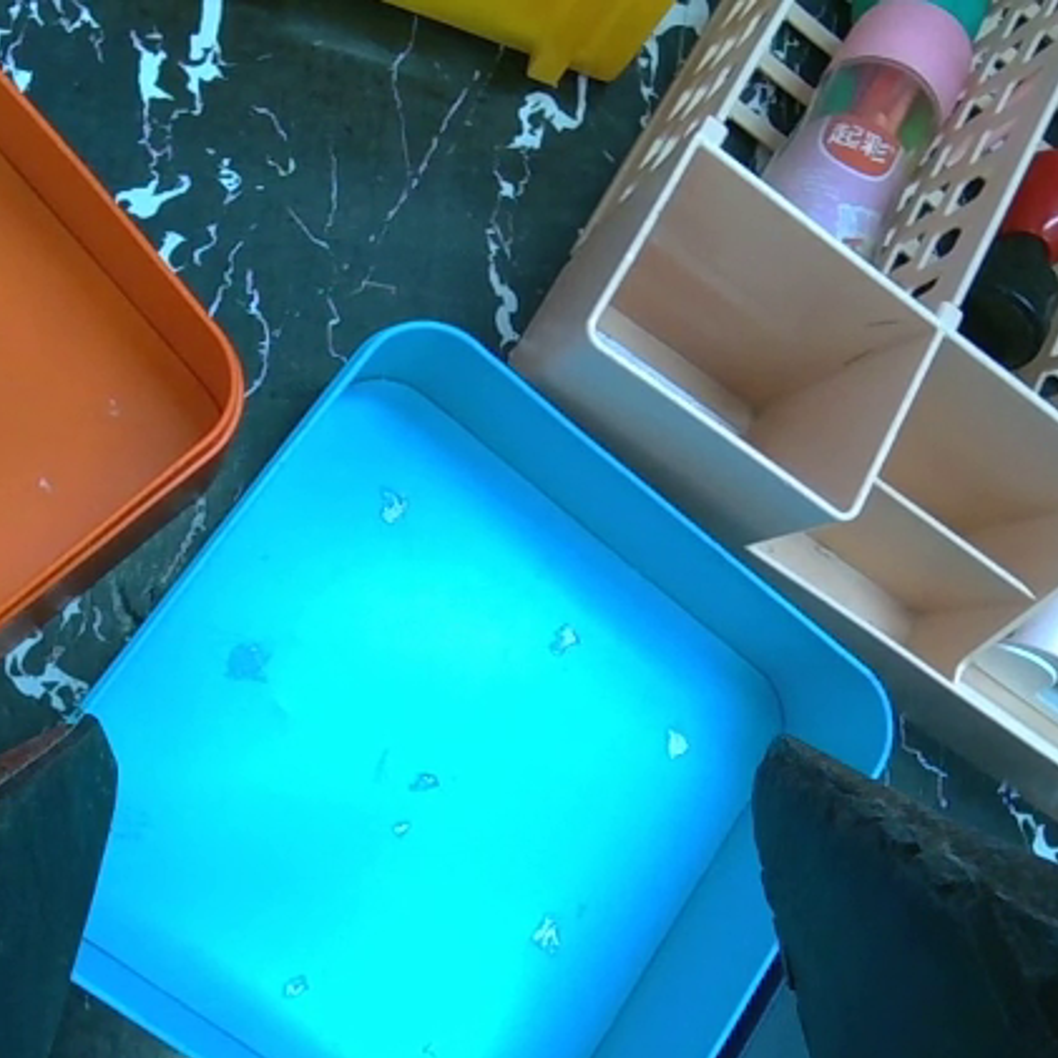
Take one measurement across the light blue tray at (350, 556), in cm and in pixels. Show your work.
Physical size ≈ 18.5 cm
Edges: (191, 564), (651, 953)
Size in the image = sqrt((651 - 191)^2 + (953 - 564)^2) = 602 px
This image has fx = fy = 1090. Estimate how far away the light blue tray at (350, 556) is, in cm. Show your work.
Distance = focal length * physical size / size in the image = 1090 * 18.5 / 602 = 33.5 cm
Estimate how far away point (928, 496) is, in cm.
34.4
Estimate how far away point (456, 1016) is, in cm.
32.1
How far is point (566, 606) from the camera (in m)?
0.341
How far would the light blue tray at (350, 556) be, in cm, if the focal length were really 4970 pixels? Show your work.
Distance = focal length * physical size / size in the image = 4970 * 18.5 / 602 = 152.7 cm
